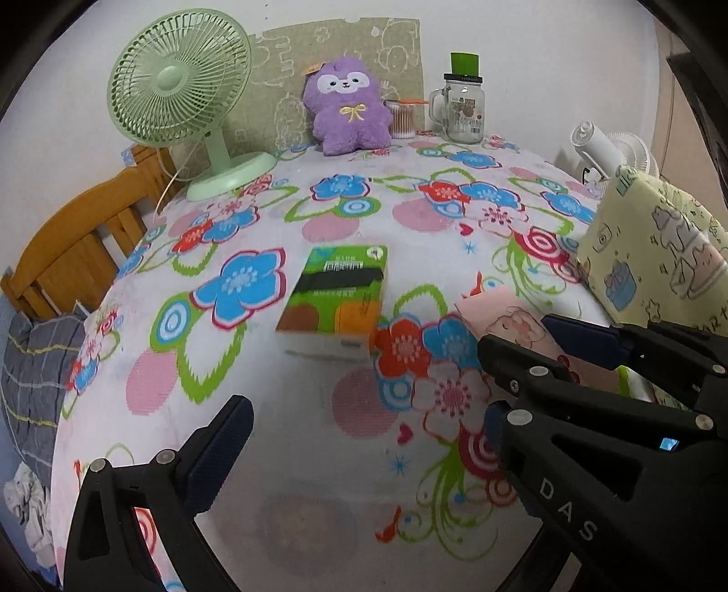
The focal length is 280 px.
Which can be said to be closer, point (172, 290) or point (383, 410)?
point (383, 410)

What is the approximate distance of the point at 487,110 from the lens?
0.493 m

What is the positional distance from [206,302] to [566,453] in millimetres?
234

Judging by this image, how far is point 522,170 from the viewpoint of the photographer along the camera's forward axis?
13.07 inches

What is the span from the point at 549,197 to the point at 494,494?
337 millimetres

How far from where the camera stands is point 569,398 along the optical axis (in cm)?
6.2

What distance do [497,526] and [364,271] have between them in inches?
5.95

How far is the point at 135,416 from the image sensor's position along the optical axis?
0.134m

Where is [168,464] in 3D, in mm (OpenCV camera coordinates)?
(-60, 44, 60)

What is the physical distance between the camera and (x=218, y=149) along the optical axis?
1.186 ft

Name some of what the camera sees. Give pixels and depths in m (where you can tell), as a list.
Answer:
- wooden chair [78, 246]
- green tissue pack [337, 296]: 0.150 m
- white fan [601, 146]
- green desk fan [182, 91]
- glass jar mug [464, 105]
- cotton swab cup [403, 119]: 0.432 m

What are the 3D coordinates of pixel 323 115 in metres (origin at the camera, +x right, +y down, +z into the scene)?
(-0.073, -0.336, 0.373)

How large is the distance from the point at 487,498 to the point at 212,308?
216mm

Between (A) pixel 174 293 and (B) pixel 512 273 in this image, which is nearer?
(B) pixel 512 273

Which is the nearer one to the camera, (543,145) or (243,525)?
(243,525)

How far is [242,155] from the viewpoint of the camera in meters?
0.446

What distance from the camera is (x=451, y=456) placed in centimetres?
11.3

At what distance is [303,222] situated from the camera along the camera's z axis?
0.260m
